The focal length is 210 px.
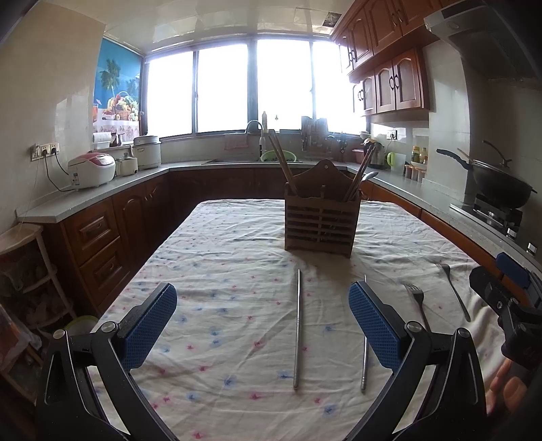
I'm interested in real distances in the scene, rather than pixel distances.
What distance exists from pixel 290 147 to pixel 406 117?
3.744 ft

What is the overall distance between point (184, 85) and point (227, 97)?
0.55m

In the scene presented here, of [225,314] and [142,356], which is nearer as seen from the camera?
[142,356]

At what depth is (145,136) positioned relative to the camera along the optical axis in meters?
1.50

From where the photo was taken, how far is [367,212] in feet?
2.11

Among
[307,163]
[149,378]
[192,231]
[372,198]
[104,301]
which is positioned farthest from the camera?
[307,163]

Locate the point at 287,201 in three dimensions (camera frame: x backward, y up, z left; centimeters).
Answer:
(-39.7, 4.1, -5.2)

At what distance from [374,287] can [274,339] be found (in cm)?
19.3

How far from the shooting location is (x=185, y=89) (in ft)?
6.39

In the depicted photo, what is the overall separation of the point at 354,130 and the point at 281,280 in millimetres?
2248

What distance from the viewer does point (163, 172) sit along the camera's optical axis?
1458 mm

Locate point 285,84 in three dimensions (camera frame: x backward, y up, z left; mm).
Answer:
(-1917, 1508, -266)

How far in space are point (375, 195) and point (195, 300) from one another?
3.618 ft

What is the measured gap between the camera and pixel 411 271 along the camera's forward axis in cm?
32.7

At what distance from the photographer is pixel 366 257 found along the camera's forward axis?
0.39 metres

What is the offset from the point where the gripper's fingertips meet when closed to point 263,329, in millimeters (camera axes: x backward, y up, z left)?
(-109, -99, -4)

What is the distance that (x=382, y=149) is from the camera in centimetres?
145.0

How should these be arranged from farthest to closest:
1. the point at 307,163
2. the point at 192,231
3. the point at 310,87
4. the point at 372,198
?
1. the point at 310,87
2. the point at 307,163
3. the point at 372,198
4. the point at 192,231

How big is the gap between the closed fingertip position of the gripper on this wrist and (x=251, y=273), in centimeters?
23.0

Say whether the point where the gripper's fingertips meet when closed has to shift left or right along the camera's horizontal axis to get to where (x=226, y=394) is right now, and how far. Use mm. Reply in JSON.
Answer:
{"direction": "left", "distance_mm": 33}

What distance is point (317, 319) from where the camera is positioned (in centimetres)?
25.3

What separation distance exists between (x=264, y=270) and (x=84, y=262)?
0.89 m

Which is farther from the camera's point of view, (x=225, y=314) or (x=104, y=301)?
(x=104, y=301)

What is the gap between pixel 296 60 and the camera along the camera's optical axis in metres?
1.79

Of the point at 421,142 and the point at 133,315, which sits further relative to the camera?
the point at 421,142

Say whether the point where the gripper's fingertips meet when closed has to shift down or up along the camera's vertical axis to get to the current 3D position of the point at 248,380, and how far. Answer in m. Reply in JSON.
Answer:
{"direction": "down", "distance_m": 0.127}

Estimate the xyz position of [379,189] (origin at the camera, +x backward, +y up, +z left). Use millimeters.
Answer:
(-1008, 184, -650)
